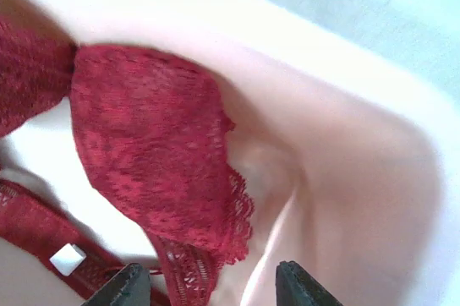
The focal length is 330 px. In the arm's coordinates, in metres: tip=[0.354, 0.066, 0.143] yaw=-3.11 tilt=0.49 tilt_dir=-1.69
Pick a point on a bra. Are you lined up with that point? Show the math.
Bra: at (151, 123)
Going straight down, the gripper lands at: (197, 219)
Offset right in the picture ≈ -0.021 m
Offset up in the picture ≈ 0.051 m
Picture right, in the arm's axes = (cos(yaw), sin(yaw)) = (cos(-3.11), sin(-3.11)) = (-1.000, -0.032)
Picture up, in the arm's axes = (-sin(yaw), cos(yaw)) = (0.032, -1.000)
Move = offset right × picture right + offset up × picture up = -0.021 × (-1.000, -0.032) + 0.051 × (0.032, -1.000) = (0.023, -0.050) m
Target = tip + move = (0.354, 0.066) + (0.023, -0.050) = (0.377, 0.016) m
Distance to move = √(0.023² + (-0.050)²) = 0.055 m
Lined up (within 0.02 m)? 0.055 ≥ 0.02, so no
